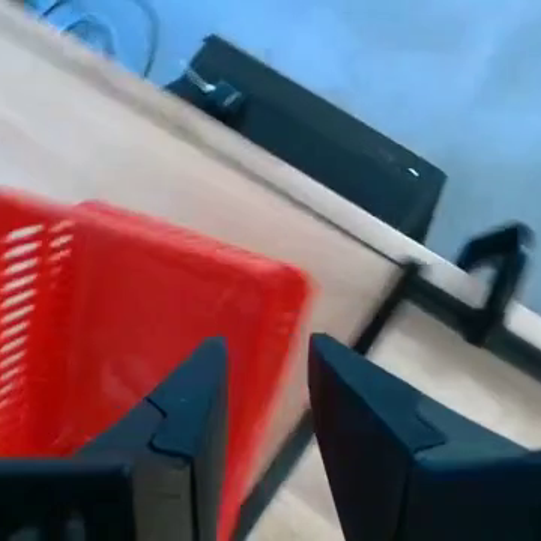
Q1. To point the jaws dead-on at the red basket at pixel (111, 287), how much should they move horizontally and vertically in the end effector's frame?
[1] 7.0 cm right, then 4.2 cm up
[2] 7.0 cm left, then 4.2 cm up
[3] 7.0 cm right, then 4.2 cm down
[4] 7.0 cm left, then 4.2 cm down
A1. 4

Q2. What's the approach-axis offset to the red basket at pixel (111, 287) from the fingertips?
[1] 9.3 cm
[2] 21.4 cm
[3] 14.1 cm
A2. 3

